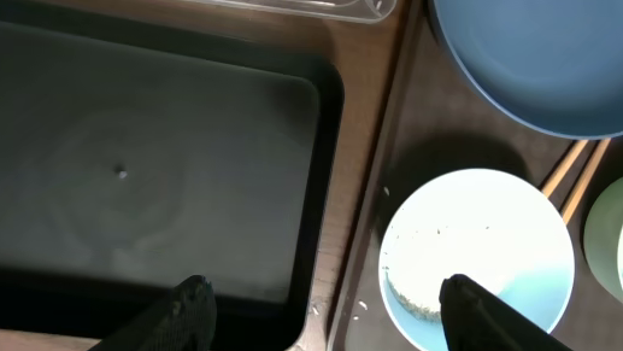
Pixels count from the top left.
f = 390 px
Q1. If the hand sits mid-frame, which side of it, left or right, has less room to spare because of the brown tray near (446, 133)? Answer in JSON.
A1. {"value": "right"}

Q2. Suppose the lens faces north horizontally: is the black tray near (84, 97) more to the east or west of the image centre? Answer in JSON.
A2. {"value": "west"}

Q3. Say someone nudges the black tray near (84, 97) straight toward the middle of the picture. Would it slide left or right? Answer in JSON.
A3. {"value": "right"}

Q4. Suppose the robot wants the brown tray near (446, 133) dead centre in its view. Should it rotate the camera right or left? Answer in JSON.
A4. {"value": "right"}

